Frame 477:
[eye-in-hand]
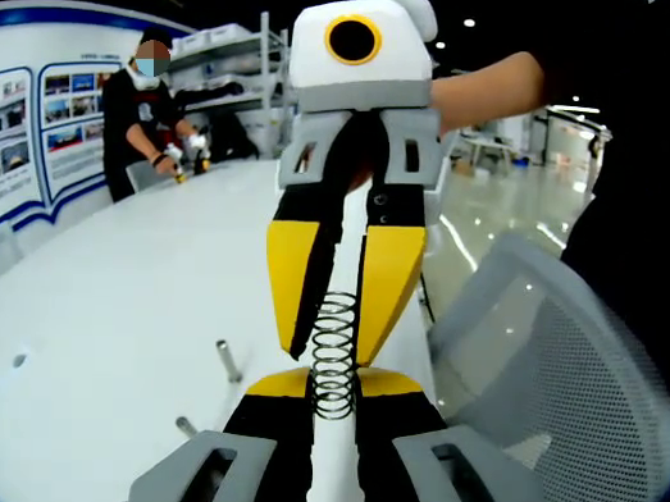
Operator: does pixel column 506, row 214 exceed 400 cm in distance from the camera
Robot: nope
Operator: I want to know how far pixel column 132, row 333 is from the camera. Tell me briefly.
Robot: 29.8 cm or so.
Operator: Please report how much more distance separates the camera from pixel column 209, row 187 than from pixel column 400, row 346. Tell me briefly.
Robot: Estimated 71.8 cm.
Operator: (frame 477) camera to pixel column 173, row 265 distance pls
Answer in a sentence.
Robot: The camera is 46.9 cm from pixel column 173, row 265.
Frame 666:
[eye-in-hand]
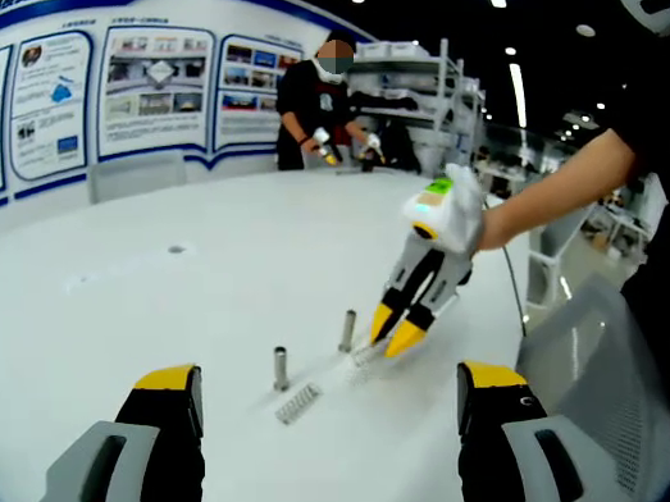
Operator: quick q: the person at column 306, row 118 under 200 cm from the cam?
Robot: yep
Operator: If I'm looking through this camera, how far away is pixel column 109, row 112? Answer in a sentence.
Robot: I'd say 126.1 cm.
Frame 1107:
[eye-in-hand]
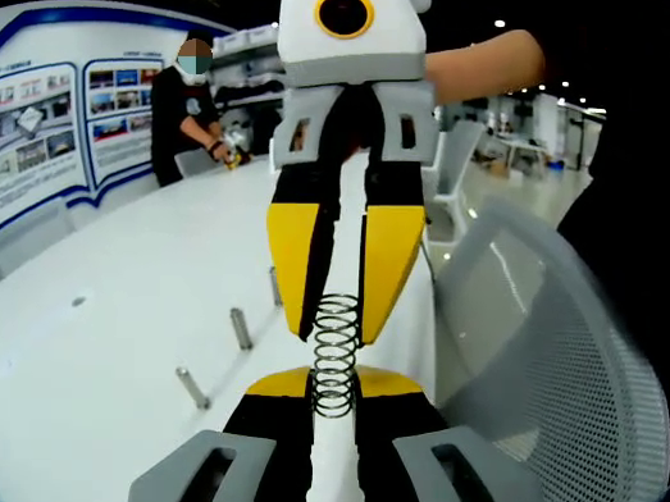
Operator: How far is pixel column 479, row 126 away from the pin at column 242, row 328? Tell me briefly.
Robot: About 128.6 cm apart.
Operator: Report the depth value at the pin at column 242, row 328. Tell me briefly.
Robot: Roughly 27.7 cm.
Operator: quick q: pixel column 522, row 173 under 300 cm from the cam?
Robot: nope
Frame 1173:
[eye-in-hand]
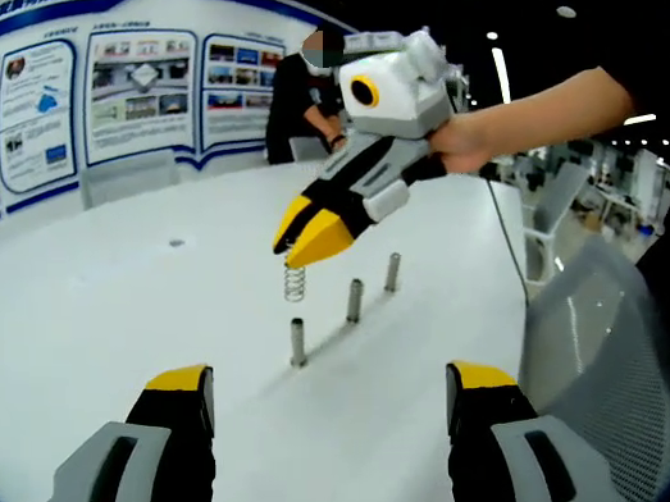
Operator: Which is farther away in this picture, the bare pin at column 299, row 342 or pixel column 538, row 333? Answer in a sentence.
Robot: The more distant is pixel column 538, row 333.
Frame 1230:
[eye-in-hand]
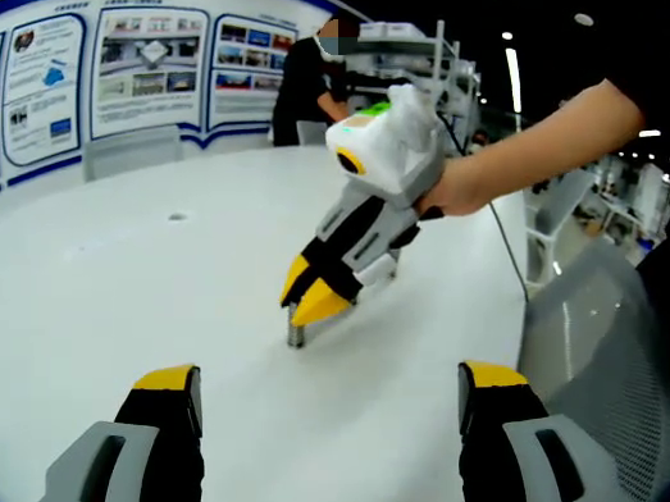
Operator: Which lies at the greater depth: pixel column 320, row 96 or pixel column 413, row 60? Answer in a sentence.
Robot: Pixel column 413, row 60 is further.
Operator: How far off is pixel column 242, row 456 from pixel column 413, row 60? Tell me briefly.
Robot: Estimated: 395.6 cm.
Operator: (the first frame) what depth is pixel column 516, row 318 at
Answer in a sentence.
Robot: I'd estimate 21.9 cm.
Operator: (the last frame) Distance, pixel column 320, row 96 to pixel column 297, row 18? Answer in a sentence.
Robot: It comes to 171.0 cm.
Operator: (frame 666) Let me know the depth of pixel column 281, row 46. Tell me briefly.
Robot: Maybe 210.0 cm.
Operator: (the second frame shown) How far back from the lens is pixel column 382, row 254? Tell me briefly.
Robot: 57.4 cm.
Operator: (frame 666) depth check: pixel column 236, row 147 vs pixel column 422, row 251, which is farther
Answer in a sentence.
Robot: That's pixel column 236, row 147.
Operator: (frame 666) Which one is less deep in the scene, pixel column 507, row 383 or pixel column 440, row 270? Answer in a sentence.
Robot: I'd say pixel column 507, row 383.
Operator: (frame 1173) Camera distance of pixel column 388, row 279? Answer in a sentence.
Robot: It's 38.3 cm away.
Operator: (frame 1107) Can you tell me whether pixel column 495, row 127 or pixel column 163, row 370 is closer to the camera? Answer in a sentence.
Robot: Pixel column 163, row 370 is closer.
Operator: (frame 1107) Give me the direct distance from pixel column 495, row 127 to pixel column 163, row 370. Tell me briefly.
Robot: Somewhere around 633.5 cm.
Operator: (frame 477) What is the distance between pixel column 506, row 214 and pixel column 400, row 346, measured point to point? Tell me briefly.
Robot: Around 321.2 cm.
